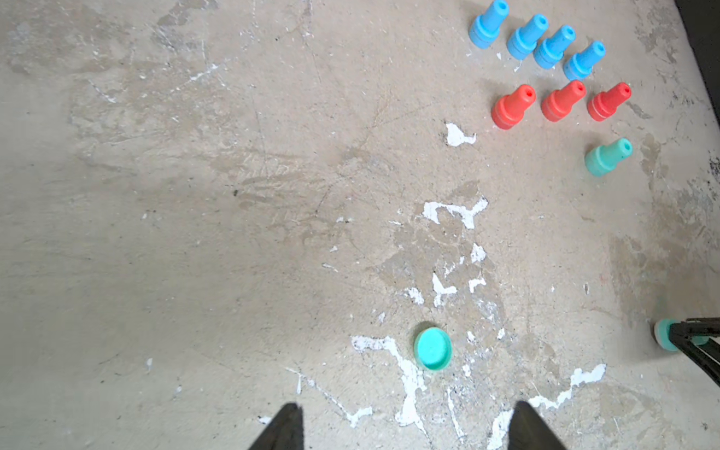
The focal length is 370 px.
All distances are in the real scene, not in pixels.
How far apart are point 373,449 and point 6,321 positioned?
0.198 metres

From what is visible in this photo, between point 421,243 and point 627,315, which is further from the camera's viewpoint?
point 627,315

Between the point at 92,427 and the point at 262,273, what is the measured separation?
102 mm

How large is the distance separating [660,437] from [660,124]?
32.4cm

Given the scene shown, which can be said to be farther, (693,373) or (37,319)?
(693,373)

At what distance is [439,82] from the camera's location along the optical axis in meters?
0.320

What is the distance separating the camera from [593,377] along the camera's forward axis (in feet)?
0.918

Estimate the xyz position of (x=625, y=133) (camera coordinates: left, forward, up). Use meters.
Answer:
(-0.299, 0.374, 0.096)

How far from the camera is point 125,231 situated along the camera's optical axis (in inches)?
8.97

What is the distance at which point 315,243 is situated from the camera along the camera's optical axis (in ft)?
0.828

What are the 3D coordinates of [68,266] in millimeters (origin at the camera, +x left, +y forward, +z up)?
(150, 217, -20)

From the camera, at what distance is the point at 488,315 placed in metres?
0.270

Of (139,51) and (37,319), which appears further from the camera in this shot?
(139,51)

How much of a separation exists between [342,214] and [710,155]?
48.9 cm

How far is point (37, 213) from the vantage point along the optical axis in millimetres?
220

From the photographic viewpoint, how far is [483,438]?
0.803 ft

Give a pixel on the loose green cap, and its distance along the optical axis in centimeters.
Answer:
(433,348), 25.0 centimeters

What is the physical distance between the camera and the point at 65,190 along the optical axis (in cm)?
22.6

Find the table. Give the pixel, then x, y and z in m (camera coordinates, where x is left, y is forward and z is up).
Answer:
(116, 176), at (0.138, 0.234, 0.027)
